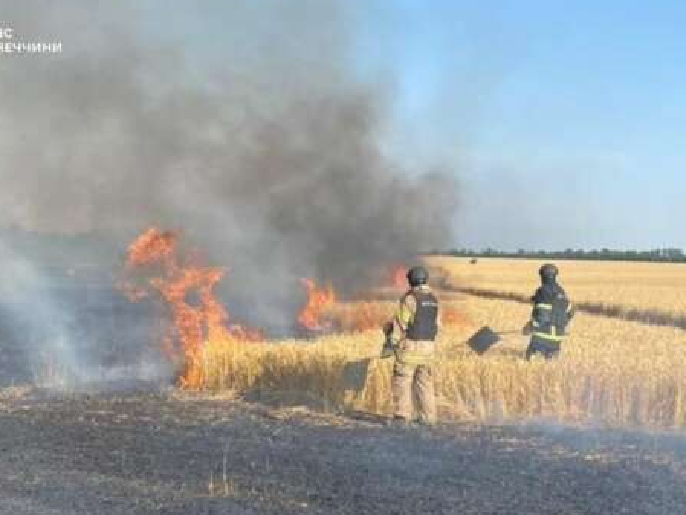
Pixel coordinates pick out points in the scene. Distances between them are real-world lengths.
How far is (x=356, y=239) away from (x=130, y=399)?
14.6 metres

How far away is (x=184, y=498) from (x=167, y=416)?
4.50m

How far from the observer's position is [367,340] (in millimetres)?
16804

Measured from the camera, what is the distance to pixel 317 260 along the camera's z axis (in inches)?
1117

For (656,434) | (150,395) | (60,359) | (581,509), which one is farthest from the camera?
(60,359)

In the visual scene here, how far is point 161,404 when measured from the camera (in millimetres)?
13867

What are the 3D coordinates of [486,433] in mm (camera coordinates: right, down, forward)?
(1714, 2097, 11722)

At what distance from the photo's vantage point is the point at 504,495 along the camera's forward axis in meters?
8.64

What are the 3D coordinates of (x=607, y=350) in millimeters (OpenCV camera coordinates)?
(4001, 1411, 14820)

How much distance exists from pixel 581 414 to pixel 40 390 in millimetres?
8045

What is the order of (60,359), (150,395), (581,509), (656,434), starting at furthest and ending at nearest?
(60,359), (150,395), (656,434), (581,509)

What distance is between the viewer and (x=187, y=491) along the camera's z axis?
28.8 ft

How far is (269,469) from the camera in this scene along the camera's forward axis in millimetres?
9724

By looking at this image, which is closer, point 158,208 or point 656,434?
point 656,434

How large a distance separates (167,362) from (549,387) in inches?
319

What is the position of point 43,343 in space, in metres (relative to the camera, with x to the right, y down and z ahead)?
(-6.75, 1.93, 22.48)

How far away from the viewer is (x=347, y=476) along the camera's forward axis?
9451 mm

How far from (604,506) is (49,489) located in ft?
15.8

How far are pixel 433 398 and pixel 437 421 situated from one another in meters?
0.38

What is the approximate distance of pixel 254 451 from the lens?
10.6m

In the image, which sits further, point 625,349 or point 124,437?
point 625,349

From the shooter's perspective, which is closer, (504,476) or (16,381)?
(504,476)

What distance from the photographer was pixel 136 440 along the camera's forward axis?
440 inches
